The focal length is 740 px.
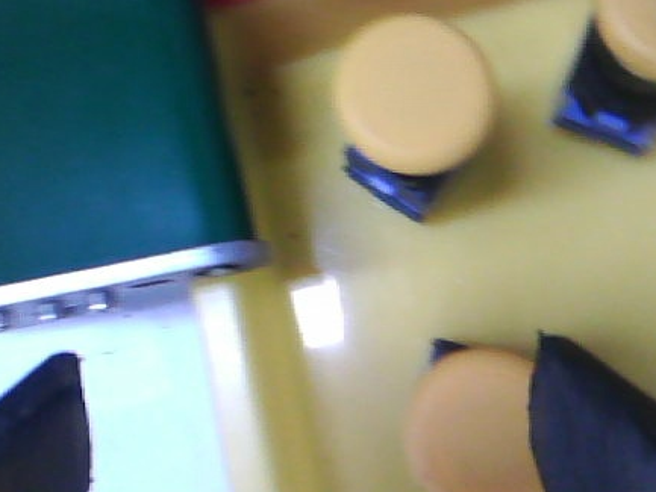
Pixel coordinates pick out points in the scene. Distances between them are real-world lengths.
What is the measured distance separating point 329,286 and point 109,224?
0.086m

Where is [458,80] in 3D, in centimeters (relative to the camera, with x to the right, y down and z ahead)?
(3.0, -3.8, 17.3)

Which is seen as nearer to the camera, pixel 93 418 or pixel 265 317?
pixel 265 317

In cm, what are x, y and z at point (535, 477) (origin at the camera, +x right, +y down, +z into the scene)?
(4.4, 4.9, 16.3)

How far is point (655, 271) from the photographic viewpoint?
0.780 ft

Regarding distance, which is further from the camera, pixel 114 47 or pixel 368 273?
pixel 368 273

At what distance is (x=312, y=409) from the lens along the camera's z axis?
0.807 feet

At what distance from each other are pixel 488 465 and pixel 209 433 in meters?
0.116

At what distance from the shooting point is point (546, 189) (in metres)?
0.244

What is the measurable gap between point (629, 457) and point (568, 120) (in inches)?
6.18

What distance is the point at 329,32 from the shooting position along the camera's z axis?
24.7cm

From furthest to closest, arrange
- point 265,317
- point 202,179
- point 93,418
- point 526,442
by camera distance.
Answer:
point 93,418 → point 265,317 → point 202,179 → point 526,442

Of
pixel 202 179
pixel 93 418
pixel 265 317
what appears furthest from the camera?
pixel 93 418

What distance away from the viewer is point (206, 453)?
0.828 ft

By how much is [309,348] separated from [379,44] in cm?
11.2

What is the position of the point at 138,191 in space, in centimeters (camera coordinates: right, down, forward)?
(-4.8, -1.4, 18.7)

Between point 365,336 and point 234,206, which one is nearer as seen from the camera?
point 234,206

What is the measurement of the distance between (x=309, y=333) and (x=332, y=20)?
0.341ft

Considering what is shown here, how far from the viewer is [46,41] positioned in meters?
0.195

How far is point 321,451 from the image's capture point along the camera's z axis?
24.5 cm

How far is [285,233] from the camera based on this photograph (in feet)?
0.826

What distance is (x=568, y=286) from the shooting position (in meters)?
0.240

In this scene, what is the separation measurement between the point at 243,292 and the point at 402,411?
0.213 ft
